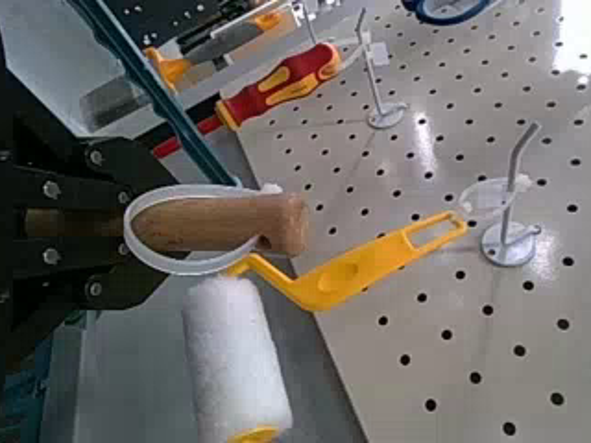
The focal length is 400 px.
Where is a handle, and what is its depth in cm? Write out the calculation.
Pixel: (305, 69)
Opposite edges: (219, 115), (339, 55)
Size in pixels = sqrt((339 - 219)^2 + (115 - 55)^2) = 134 px
Real size: about 9.9 cm
Distance from the camera = focal length * real size / size in pixels = 400 * 9.9 / 134 = 29.6 cm
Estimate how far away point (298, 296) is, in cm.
20.1
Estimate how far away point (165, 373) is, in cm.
31.2
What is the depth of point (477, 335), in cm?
23.3
